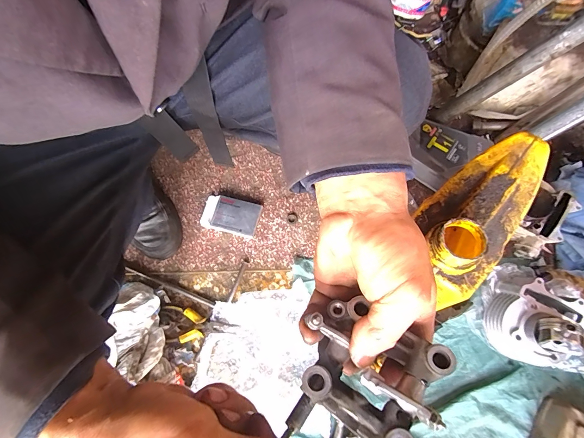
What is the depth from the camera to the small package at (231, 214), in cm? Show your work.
Edge pixels: (203, 209), (257, 222)
True size across the view ~ 11.0 cm
Apparent size = sqrt((257 - 203)**2 + (222 - 209)**2) = 56 px
Focal length ~ 310 px
Distance = focal length * true size / apparent size = 310 * 11.0 / 56 = 60.9 cm
